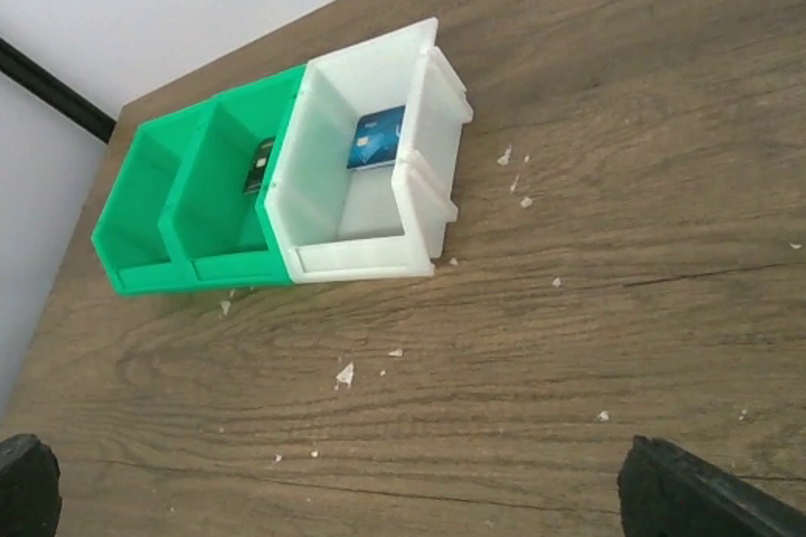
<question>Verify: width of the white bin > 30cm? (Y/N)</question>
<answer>N</answer>
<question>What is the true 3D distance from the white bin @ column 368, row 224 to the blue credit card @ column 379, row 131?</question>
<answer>About 8.6cm</answer>
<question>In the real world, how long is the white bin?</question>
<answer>About 18.7cm</answer>
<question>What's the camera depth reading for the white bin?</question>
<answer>About 48.8cm</answer>
